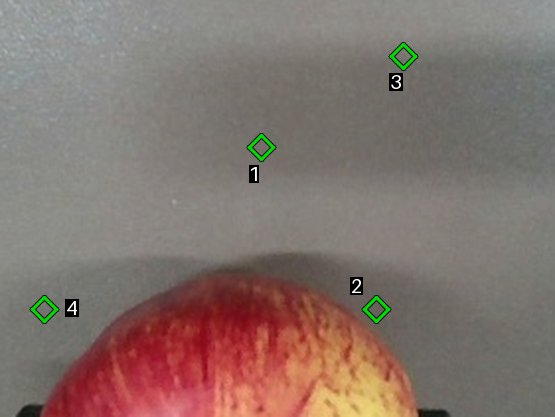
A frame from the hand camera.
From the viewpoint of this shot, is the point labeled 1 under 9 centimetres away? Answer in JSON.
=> {"value": false}
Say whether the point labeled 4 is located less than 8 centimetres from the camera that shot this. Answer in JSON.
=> {"value": false}
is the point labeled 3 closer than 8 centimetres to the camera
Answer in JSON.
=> {"value": false}
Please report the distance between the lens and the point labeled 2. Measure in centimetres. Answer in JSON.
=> {"value_cm": 18.6}
